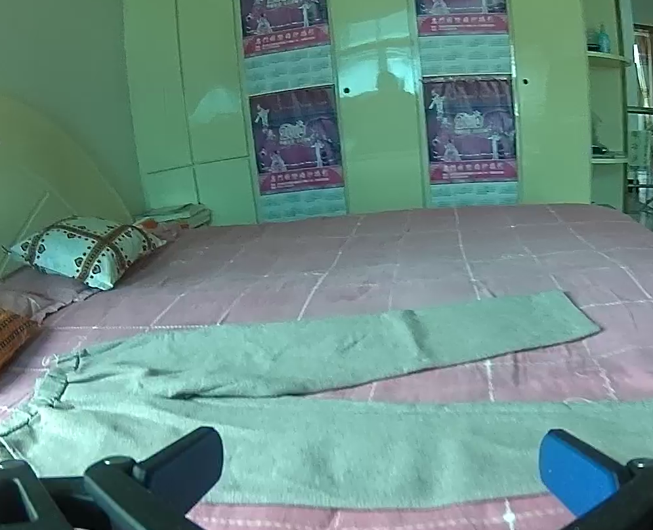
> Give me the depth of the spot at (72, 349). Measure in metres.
around 0.86 m
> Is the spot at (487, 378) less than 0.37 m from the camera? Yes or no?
no
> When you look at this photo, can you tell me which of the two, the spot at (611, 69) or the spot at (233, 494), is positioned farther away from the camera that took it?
the spot at (611, 69)
